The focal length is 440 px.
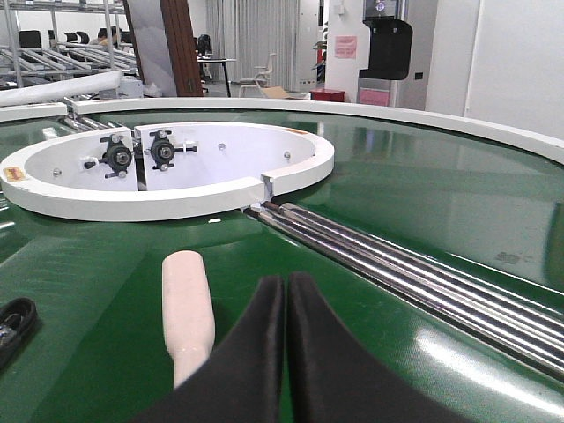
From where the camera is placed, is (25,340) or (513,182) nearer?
(25,340)

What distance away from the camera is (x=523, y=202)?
72.8 cm

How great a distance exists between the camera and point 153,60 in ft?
7.272

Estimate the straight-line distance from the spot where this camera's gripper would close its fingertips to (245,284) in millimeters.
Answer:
366

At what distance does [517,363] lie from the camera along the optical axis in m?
0.363

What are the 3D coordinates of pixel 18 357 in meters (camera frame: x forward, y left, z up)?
(0.369, 0.221, -0.134)

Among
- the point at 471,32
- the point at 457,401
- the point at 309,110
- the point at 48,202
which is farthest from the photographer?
the point at 471,32

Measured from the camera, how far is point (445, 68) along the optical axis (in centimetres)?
352.0

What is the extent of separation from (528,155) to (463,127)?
0.268 metres

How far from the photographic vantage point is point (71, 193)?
25.00 inches

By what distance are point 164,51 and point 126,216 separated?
166.2 cm

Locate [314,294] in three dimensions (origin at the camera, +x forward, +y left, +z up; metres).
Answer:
(0.102, -0.008, -0.023)

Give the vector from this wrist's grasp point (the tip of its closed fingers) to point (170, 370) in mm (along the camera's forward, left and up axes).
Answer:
(232, 89, -109)

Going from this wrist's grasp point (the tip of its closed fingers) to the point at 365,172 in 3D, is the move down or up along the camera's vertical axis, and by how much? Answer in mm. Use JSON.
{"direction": "up", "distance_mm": 82}

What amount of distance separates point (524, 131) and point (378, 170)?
0.485 metres

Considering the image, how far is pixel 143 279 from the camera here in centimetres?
48.3

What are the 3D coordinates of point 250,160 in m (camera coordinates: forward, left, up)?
(1.152, 0.082, 0.098)

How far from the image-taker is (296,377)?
0.095 meters

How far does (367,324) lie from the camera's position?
410mm

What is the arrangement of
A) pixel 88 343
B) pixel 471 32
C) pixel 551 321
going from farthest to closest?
pixel 471 32 > pixel 551 321 > pixel 88 343

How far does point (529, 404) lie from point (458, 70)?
354.1 cm

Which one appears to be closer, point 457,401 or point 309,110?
point 457,401

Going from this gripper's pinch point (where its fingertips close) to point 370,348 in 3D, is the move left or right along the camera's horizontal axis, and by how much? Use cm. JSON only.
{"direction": "right", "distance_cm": 7.6}

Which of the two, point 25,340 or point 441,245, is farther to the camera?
point 441,245

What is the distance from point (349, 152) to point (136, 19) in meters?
1.692

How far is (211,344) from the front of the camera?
11.98 inches

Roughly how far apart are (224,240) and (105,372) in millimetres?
252
